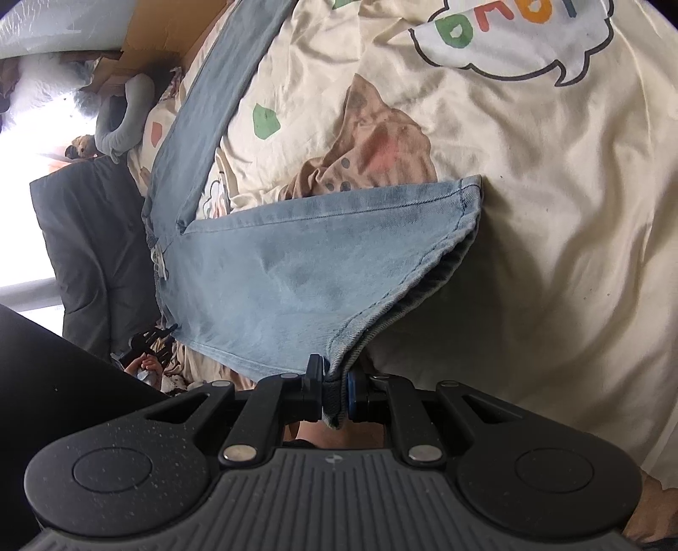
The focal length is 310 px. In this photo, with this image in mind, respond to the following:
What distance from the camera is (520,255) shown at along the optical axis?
19.0 centimetres

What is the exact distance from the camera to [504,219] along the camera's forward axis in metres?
0.195

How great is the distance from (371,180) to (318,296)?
141 mm

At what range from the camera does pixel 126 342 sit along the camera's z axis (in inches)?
36.36

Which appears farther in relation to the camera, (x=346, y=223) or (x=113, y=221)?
(x=113, y=221)

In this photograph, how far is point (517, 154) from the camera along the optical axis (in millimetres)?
171

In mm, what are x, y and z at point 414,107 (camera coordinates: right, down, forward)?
(66, -153, 227)

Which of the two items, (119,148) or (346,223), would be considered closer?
(346,223)

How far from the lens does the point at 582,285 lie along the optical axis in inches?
6.24

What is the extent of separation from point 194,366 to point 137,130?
29.19 inches

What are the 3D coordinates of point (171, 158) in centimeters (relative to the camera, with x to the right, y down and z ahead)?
(-43.7, -34.9, 70.3)

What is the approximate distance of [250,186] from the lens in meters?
0.426

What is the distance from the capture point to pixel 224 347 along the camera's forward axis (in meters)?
0.566

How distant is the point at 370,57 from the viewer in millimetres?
220

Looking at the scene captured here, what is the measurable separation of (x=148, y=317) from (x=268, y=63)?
0.929 metres

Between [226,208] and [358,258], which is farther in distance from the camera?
[226,208]

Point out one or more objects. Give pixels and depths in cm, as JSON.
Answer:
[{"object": "cream printed bedsheet", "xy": [551, 211], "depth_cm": 16.5}]

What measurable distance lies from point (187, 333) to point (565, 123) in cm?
81.2
